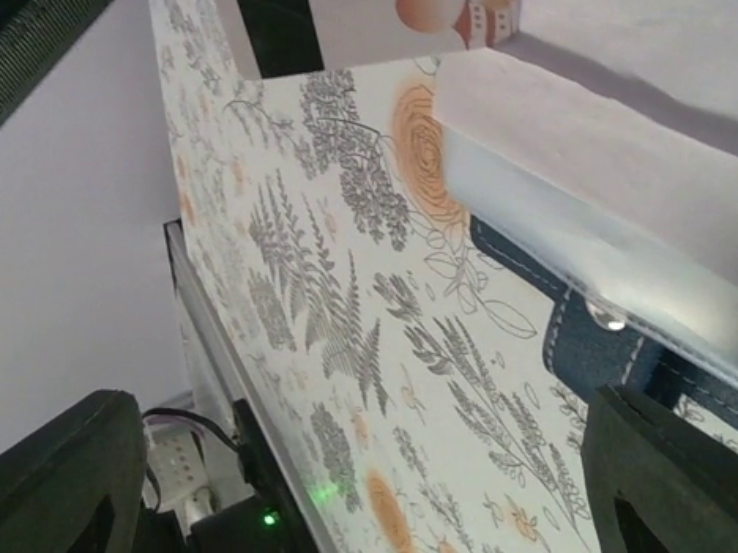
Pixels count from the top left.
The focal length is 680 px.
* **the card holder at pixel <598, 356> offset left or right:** Right 39 millimeters
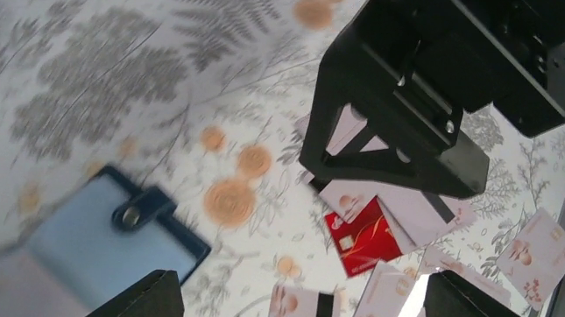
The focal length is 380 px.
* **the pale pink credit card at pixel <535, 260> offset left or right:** Right 213 millimeters
